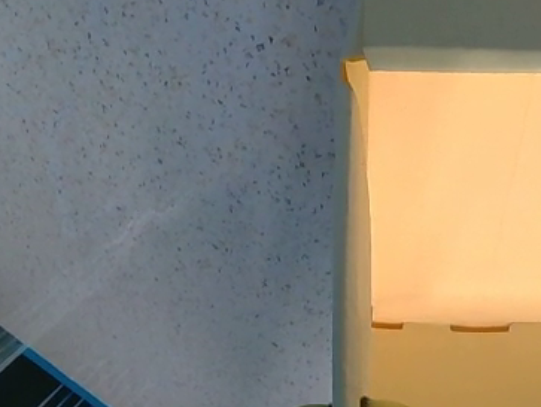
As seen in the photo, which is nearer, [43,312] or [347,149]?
[347,149]

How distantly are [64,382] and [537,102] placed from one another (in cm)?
82.5

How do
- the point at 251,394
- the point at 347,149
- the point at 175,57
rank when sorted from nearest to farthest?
the point at 347,149 → the point at 175,57 → the point at 251,394

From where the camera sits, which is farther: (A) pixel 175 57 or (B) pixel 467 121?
(A) pixel 175 57

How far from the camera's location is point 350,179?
100mm

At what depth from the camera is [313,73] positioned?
0.244 m

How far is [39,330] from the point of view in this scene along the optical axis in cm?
71.7

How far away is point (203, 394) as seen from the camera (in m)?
0.540

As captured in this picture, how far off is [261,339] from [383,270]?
221 millimetres

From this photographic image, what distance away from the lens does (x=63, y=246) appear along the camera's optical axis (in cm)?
51.3

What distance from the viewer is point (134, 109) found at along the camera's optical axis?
33.5 centimetres

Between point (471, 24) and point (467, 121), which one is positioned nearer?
point (471, 24)

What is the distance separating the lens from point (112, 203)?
41.7 cm

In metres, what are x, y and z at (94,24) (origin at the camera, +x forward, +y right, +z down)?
(0.311, -0.088, -0.091)

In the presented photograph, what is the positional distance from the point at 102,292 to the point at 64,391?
38.8 centimetres

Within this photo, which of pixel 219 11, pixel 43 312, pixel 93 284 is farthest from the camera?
pixel 43 312

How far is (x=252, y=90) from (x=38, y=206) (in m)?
0.290

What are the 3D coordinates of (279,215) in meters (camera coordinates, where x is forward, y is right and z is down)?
(0.315, 0.005, 0.006)

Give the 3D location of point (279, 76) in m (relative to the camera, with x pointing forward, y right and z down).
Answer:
(0.257, 0.004, -0.055)

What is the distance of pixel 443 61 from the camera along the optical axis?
4.23 inches

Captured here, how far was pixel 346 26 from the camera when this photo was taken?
0.725ft

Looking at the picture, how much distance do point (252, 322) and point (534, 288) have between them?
9.29 inches

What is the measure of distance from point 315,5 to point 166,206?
19.0 centimetres
